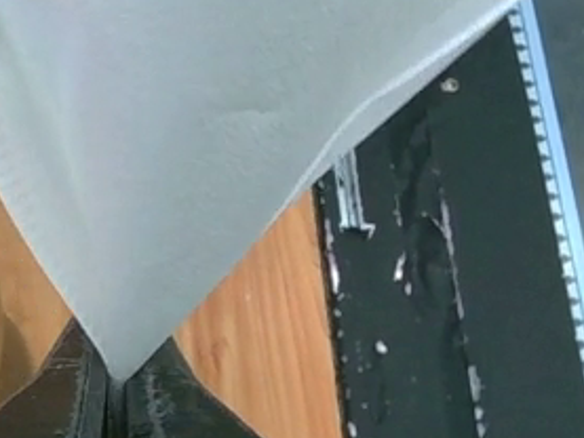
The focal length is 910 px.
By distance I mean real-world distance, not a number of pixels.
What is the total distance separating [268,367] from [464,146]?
15.8 centimetres

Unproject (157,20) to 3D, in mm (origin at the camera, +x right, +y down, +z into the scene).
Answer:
(-14, -20, 91)

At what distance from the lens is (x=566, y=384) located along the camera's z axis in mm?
477

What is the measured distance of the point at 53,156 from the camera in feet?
0.333

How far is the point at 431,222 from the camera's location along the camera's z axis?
0.497m

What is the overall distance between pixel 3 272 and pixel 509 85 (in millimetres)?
292

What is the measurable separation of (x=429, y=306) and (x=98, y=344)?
39.2cm

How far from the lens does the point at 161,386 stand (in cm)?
10.5

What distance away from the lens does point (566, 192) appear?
50.7 cm

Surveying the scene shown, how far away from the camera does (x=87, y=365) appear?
11.1 cm

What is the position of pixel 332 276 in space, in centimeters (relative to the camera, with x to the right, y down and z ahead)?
(1.9, 3.0, 48.8)

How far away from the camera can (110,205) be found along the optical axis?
98 mm

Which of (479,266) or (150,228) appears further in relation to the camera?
(479,266)

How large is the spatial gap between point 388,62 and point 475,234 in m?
0.402

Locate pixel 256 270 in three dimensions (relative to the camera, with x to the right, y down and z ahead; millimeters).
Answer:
(-20, 27, 487)

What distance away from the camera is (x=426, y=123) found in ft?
1.682

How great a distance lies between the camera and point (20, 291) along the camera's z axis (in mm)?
475

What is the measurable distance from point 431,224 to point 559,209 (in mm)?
66

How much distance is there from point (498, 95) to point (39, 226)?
0.442m
